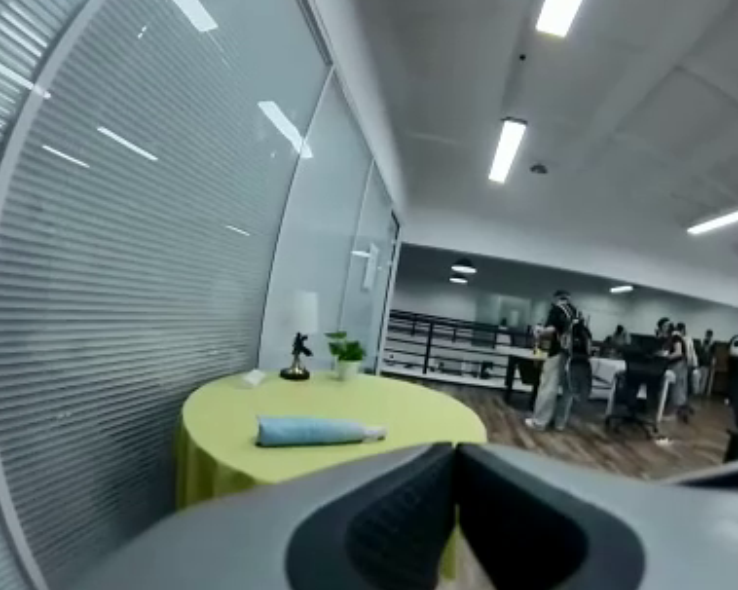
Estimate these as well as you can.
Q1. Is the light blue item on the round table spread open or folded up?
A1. Folded up

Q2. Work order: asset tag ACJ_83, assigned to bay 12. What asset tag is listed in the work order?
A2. The asset tag listed is ACJ_83.

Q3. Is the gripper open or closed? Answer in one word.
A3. Closed

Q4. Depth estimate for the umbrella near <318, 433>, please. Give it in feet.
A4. 2.4

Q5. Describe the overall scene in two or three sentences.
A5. The view is tilted and shows a large indoor workspace with a wood-look floor and bright ceiling lights. On the left, a round table with a yellow-green cloth stands by a glass wall with blinds, holding a light blue rolled item, a small lamp and a potted plant. On the right, several people are around desks and chairs in the background.

